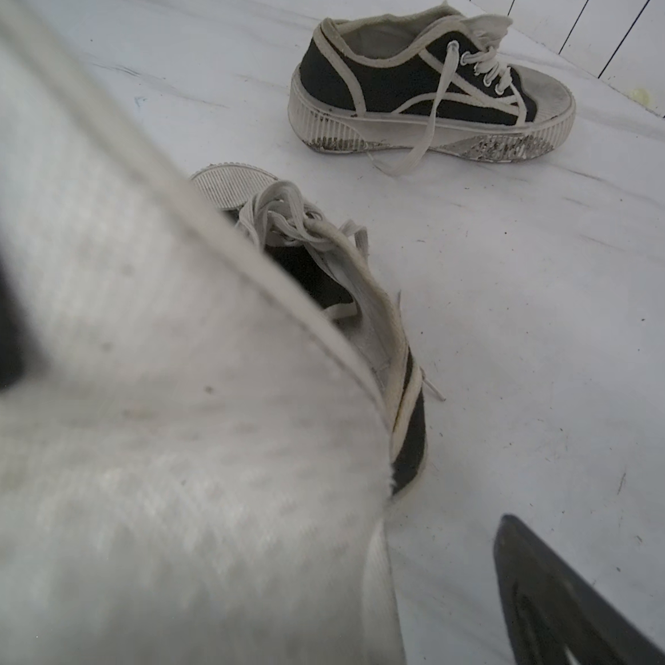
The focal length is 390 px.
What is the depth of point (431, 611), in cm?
19.6
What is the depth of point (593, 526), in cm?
21.8
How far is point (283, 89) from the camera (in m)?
0.386
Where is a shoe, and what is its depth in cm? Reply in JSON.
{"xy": [398, 82], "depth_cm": 28.7}
